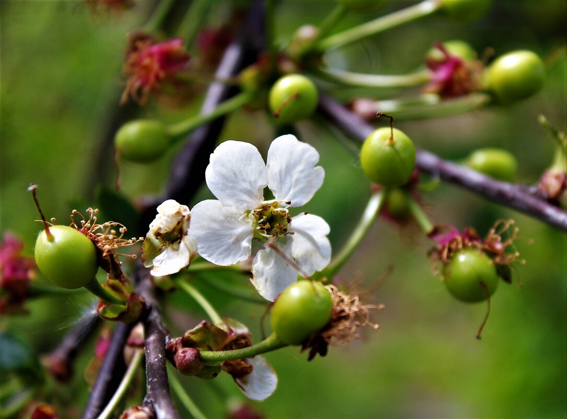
### How wide must the gripper open to fit around the white petal located at (x=293, y=170)?
0.8 centimetres

### Judging by the image, how wide do you think the white flower located at (x=261, y=214) is?
2.2 centimetres

